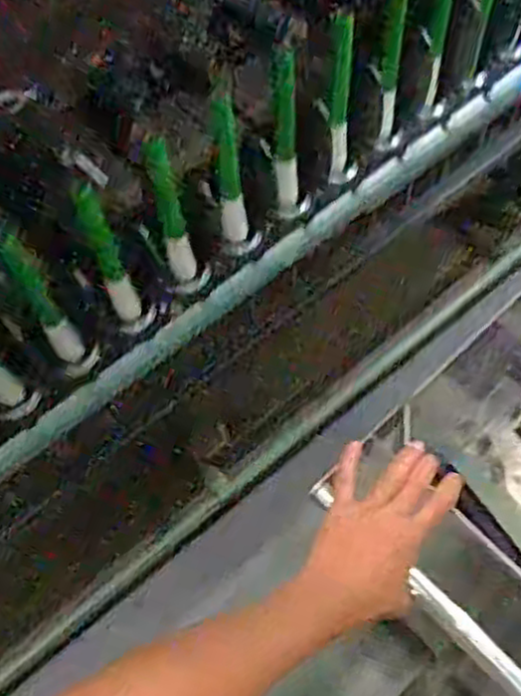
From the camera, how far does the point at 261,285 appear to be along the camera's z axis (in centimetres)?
83.9

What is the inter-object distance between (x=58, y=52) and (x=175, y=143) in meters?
0.134

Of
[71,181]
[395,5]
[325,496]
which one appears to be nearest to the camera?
[325,496]

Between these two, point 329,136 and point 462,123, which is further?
point 462,123

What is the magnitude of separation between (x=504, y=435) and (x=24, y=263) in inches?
35.55

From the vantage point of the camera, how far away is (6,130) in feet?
2.050

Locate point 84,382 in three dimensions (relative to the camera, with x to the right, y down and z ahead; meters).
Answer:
(-0.172, 0.038, 0.773)

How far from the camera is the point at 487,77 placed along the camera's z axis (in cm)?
90.4

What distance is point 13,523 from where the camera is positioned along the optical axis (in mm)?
786

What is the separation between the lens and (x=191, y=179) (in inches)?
29.42

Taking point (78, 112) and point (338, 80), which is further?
point (338, 80)

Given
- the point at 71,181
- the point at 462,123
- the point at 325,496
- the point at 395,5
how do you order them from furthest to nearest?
the point at 462,123
the point at 395,5
the point at 71,181
the point at 325,496

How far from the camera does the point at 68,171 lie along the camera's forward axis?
674mm

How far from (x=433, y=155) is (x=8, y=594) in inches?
26.96

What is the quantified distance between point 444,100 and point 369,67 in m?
0.130

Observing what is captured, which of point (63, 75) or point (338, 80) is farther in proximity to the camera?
point (338, 80)

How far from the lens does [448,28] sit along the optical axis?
32.68 inches

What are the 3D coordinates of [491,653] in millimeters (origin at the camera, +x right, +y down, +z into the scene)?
(193, 255, 590)

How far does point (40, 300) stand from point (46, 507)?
0.224 meters

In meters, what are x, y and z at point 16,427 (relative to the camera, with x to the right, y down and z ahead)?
(-0.235, 0.081, 0.758)

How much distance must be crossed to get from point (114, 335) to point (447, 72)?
1.528ft

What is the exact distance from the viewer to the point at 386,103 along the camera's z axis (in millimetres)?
830

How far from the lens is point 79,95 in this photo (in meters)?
0.645
